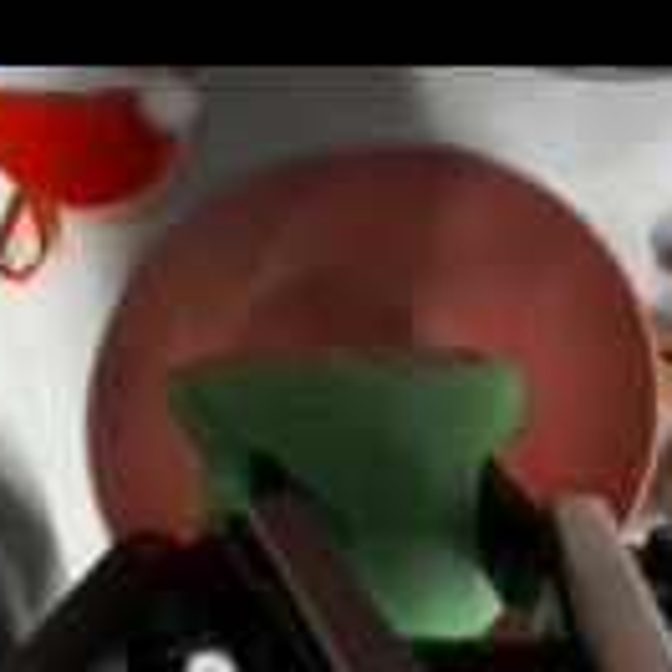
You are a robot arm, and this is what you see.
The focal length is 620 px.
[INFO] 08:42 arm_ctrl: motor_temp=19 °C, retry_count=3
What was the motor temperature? 19 °C
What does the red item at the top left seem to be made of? It seems to be made of soft fabric with white fluffy trim.
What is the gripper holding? a soft-looking green object
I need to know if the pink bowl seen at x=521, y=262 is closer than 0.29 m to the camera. Yep.
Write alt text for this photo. A robot gripper holds a green object over a round pinkish-red bowl on a white surface.
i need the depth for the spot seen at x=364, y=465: 0.123 m.
